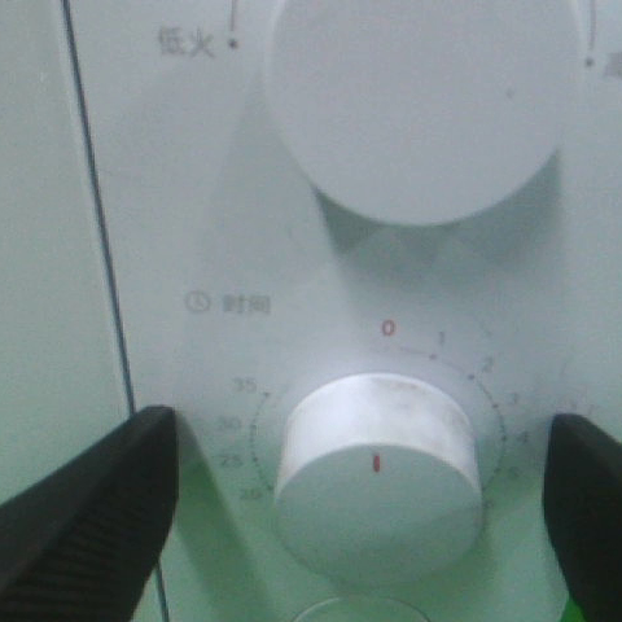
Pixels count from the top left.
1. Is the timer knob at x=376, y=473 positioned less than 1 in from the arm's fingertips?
yes
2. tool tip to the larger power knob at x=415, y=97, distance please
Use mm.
70 mm
